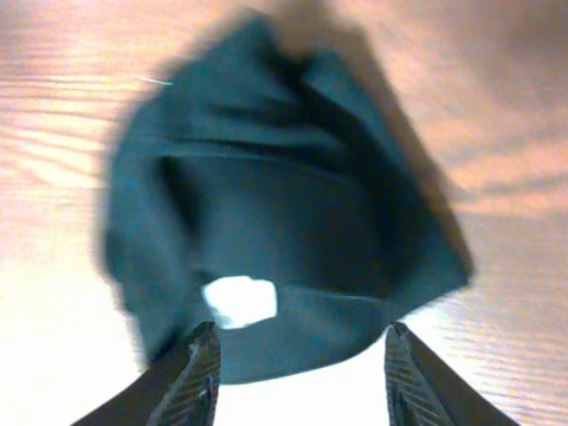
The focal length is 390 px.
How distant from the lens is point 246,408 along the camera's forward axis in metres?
0.298

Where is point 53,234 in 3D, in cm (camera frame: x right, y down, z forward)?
(-20.6, 2.0, 35.2)

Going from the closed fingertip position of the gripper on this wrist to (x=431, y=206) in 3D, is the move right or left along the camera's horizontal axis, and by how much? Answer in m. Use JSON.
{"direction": "right", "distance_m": 0.085}

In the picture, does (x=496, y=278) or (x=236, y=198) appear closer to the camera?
(x=236, y=198)

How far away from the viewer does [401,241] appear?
225 millimetres

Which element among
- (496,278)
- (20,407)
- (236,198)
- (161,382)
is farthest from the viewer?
(20,407)

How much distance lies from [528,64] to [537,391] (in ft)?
0.617

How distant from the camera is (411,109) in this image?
0.225 meters

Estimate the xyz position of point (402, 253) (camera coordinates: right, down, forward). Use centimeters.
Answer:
(7.1, 2.4, 22.5)

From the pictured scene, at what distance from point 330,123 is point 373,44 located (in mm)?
55

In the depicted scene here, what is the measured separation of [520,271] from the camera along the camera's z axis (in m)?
0.214

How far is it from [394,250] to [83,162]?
0.862 feet

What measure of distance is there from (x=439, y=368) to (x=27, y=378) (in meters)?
0.451

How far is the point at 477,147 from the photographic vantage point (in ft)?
0.703

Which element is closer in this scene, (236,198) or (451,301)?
(236,198)

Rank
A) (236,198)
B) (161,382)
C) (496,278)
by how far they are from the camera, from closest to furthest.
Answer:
(161,382) → (236,198) → (496,278)

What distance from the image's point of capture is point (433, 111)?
0.221 meters

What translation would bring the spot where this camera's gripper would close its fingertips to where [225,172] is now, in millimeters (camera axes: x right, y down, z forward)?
(-35, -56, 109)

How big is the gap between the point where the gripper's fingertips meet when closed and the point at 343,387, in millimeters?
195

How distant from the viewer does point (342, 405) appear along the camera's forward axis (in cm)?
26.7

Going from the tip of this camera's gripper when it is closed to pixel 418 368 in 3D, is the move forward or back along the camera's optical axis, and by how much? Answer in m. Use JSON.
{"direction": "back", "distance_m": 0.026}

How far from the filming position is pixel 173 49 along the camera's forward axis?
28.1 cm

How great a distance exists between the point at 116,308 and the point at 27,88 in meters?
0.206

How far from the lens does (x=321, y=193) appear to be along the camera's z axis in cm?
20.5

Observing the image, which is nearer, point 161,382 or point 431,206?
point 161,382

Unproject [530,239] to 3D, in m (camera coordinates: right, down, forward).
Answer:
(0.140, 0.015, 0.210)

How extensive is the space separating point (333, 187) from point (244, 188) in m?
0.048
